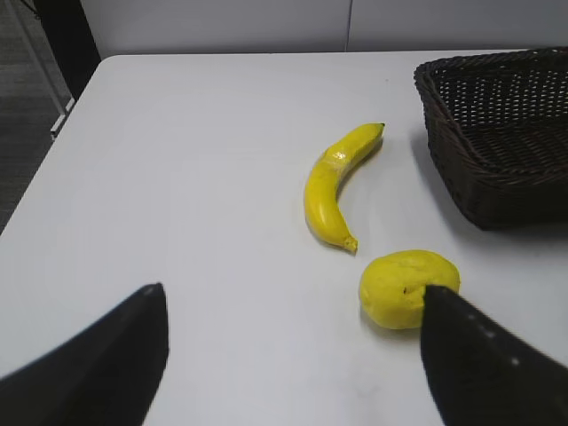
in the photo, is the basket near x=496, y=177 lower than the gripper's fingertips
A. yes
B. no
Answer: B
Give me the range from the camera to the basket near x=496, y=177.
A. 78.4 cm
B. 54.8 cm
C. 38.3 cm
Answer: C
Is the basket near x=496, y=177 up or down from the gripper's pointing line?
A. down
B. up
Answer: A
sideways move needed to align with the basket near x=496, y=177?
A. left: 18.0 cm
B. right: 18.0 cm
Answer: B
